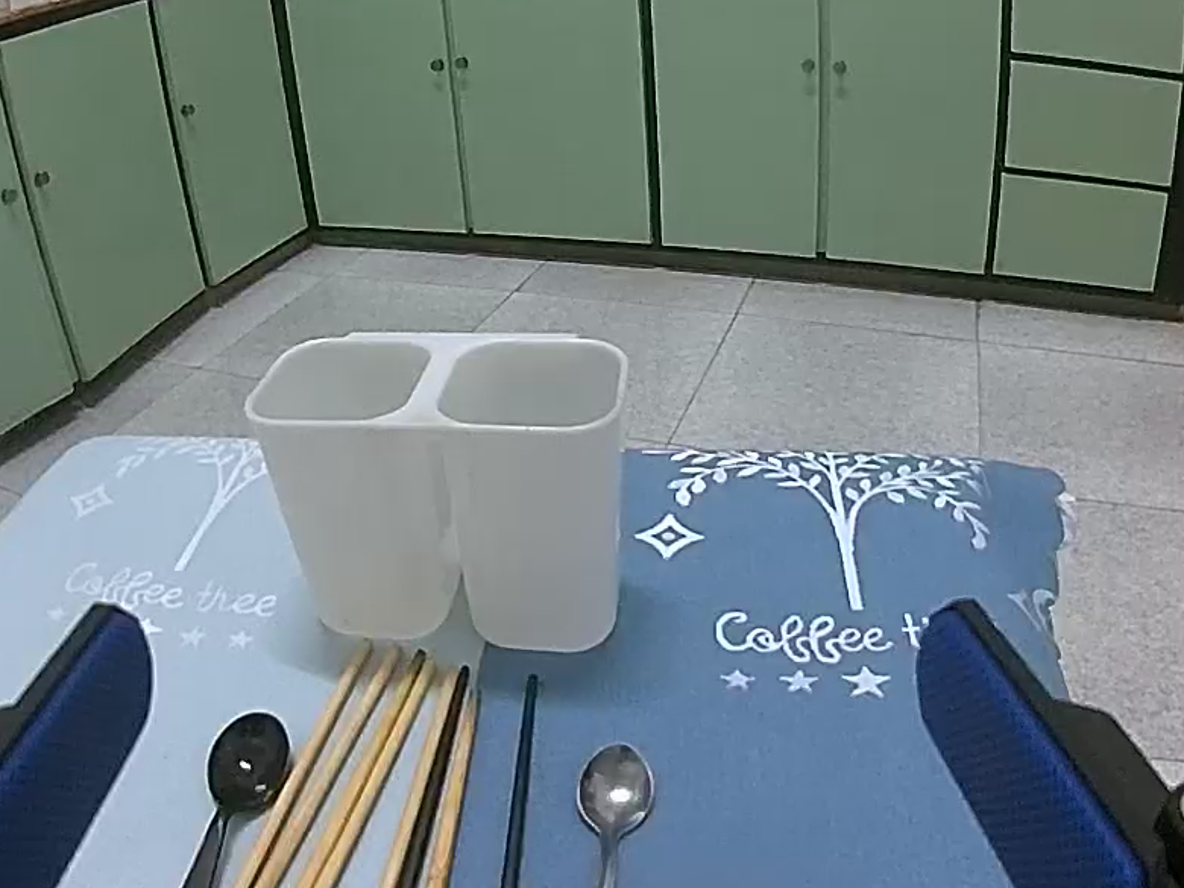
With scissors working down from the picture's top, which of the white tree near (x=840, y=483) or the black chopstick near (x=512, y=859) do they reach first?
The white tree

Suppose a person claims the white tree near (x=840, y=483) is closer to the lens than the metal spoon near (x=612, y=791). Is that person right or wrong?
Wrong

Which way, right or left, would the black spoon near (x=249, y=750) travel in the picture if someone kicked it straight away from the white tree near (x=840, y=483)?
Left

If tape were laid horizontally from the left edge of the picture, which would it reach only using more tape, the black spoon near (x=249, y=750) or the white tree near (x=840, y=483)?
The white tree

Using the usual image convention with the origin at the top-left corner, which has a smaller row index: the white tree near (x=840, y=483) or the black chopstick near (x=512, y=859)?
The white tree

